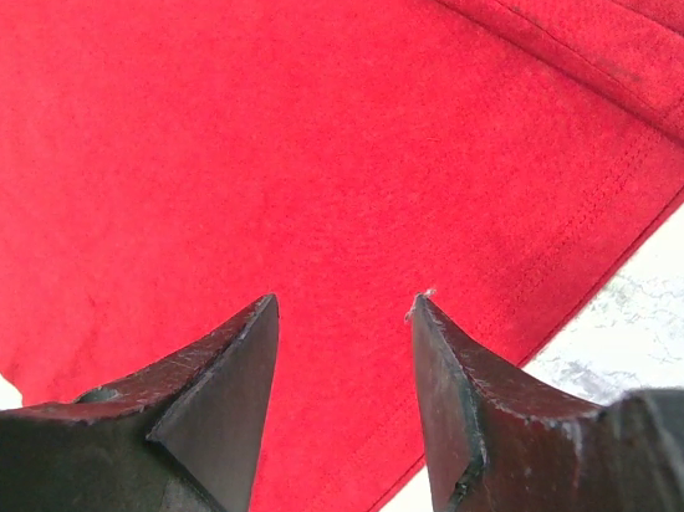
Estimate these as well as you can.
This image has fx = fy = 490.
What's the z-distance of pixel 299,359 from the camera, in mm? 259 mm
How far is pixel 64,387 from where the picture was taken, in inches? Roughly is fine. 13 in
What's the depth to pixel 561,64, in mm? 195 mm
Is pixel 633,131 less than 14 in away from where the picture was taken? Yes
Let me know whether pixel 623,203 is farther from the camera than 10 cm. Yes
